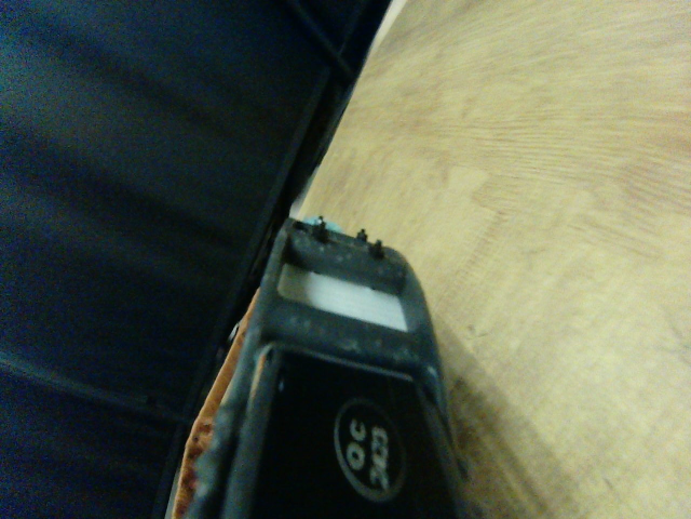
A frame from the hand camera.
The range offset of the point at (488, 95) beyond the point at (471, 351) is 0.085 meters.
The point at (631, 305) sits 0.105 meters from the camera.
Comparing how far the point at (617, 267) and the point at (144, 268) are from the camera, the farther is the point at (144, 268).
